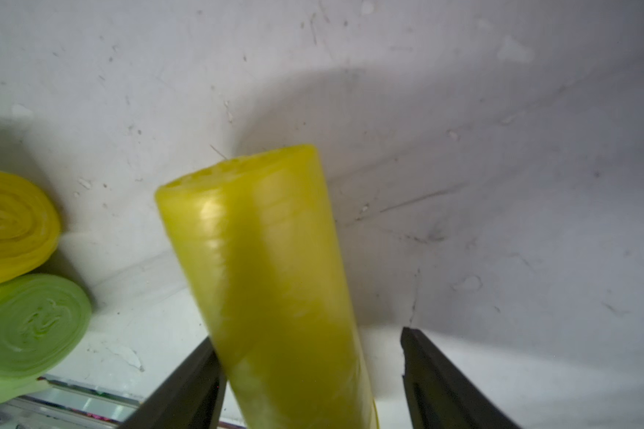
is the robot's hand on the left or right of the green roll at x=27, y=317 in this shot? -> right
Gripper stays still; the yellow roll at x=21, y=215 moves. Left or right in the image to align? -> right
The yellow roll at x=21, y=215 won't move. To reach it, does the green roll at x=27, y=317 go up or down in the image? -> up
